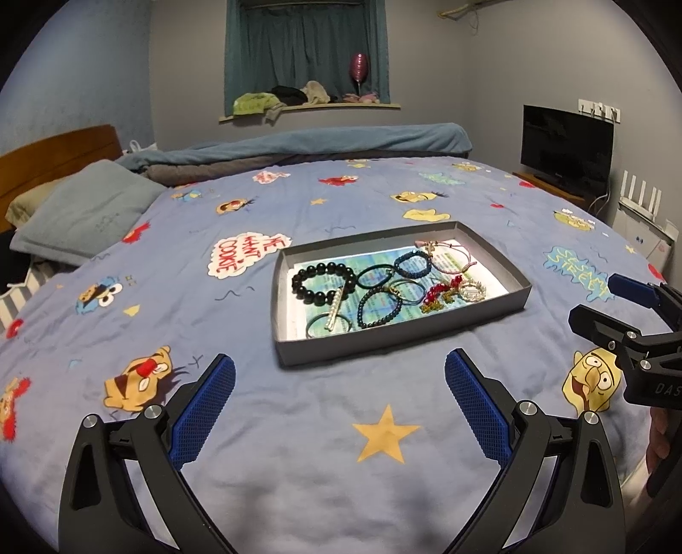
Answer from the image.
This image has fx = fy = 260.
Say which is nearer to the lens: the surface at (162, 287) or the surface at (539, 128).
the surface at (162, 287)
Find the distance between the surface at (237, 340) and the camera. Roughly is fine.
about 274 millimetres
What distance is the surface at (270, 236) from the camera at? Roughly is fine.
about 488 millimetres
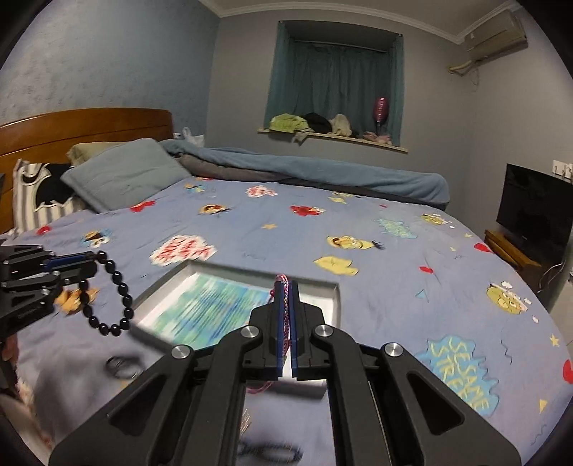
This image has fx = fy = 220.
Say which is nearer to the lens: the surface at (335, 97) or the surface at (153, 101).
the surface at (153, 101)
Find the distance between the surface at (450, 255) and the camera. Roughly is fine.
about 518 millimetres
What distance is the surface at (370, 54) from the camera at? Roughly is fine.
about 2025 millimetres
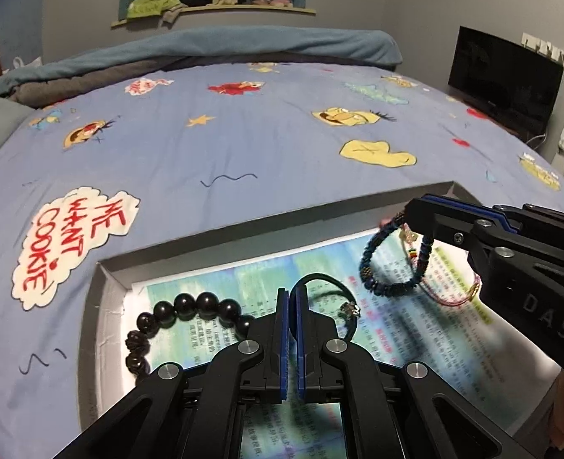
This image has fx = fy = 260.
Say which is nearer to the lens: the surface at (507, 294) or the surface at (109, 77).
the surface at (507, 294)
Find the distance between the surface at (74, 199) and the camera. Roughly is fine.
about 223 millimetres
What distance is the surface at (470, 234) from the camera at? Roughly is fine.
about 88 millimetres
